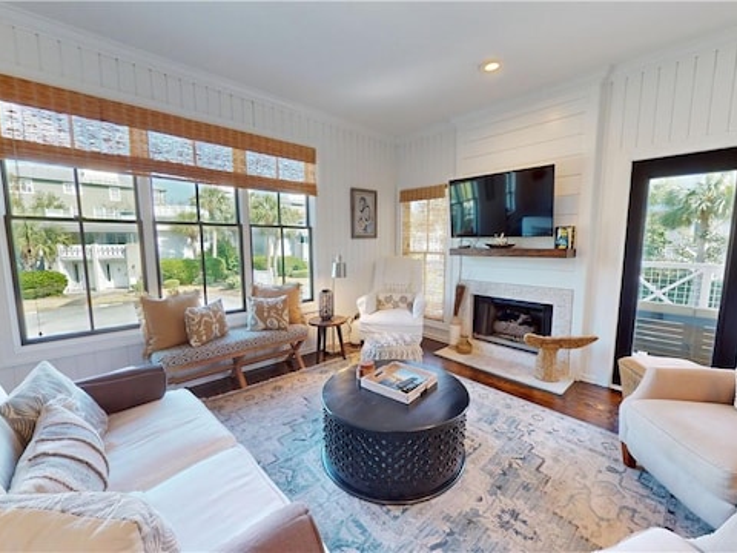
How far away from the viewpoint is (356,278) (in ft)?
14.2

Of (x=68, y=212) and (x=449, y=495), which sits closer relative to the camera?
(x=449, y=495)

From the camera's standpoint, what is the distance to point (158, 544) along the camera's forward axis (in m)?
0.72

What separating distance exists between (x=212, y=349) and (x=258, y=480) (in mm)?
1730

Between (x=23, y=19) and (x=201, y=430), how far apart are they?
2826 millimetres

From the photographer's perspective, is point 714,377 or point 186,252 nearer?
point 714,377

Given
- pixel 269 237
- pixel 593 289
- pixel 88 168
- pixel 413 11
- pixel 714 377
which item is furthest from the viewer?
pixel 269 237

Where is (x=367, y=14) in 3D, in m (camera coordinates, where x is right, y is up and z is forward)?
(0.00, 1.65, 2.10)

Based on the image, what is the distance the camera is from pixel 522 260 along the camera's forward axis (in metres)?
3.43

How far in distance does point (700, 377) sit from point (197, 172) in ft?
12.5

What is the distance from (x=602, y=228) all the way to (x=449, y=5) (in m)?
2.18

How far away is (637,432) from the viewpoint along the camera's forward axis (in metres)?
1.65

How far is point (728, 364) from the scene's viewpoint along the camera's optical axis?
2.34 m

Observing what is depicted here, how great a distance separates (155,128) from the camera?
2.76m

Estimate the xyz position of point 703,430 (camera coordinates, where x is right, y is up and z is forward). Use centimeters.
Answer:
(151, -69, 144)

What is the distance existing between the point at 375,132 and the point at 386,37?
1.95 meters

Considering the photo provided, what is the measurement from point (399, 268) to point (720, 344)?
297 centimetres

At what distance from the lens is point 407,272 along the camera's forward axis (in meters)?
4.20

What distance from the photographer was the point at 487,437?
2193 mm

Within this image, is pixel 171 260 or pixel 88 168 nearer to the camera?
pixel 88 168

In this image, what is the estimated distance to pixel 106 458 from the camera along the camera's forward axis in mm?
1357

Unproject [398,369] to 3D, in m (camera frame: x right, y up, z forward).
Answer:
(0.21, -0.62, 2.24)

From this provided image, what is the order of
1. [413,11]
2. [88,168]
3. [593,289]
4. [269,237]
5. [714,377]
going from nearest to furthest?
[714,377]
[413,11]
[88,168]
[593,289]
[269,237]
